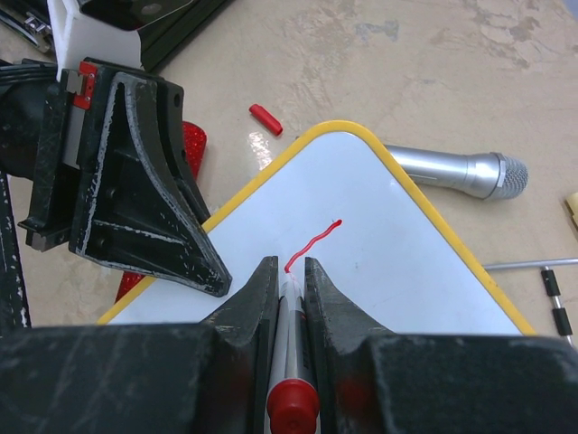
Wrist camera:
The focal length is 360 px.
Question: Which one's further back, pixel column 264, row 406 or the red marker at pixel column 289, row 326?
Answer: The red marker at pixel column 289, row 326.

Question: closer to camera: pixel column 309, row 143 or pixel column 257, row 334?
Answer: Pixel column 257, row 334.

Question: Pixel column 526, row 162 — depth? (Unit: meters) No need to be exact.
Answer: Around 0.40 m.

